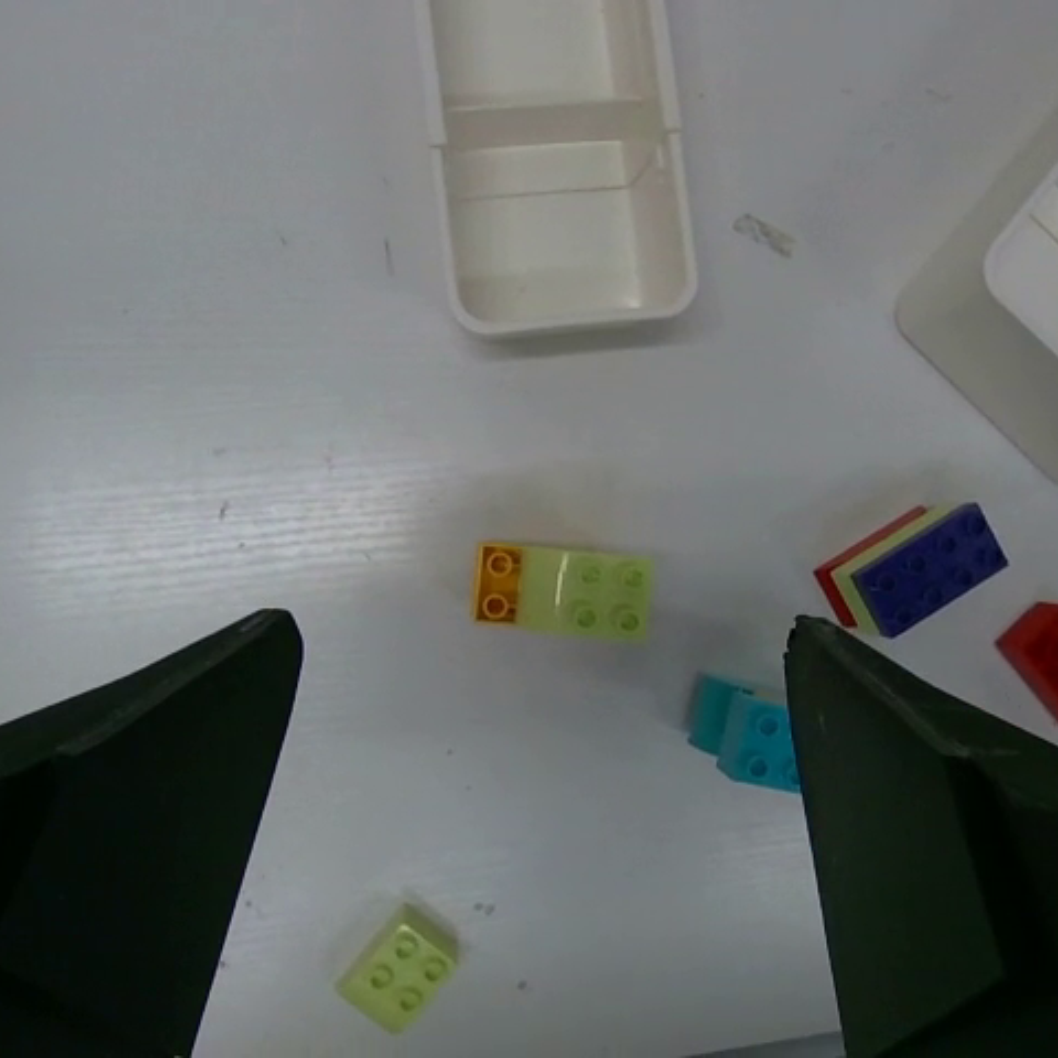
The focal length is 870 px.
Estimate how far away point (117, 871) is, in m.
0.093
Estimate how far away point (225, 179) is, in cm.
37.4
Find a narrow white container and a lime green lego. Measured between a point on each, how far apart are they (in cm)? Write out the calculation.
Narrow white container: at (554, 104), depth ≈ 35.9 cm
Lime green lego: at (397, 975), depth ≈ 36.8 cm
Difference in the image plane ≈ 37.4 cm
Depth difference = 36.8 − 35.9 = 0.9 cm
Straight-line distance = √(difference in the image plane² + depth difference²) = √(37.4² + 0.9²) = 37.4 cm
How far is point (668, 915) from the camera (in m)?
0.404
